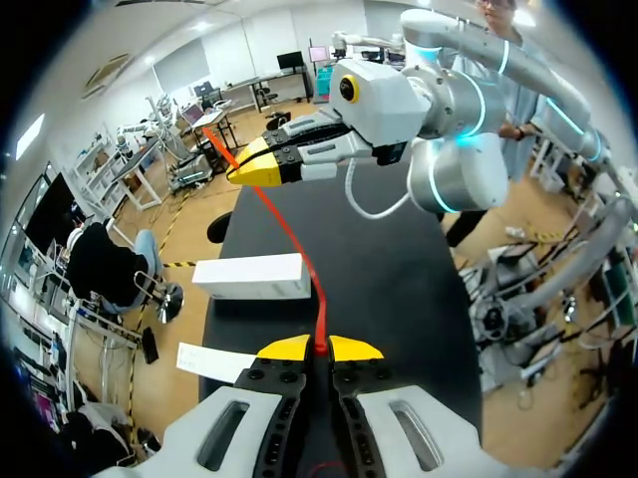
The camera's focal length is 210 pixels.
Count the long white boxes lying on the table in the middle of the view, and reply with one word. One
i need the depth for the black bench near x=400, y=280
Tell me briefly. About 50.1 cm.
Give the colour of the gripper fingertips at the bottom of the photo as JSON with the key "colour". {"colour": "yellow"}
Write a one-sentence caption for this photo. Robot grippers hold a thin strap above a dark table in a busy lab.
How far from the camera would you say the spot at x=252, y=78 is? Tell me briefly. Estimated at 360.6 cm.
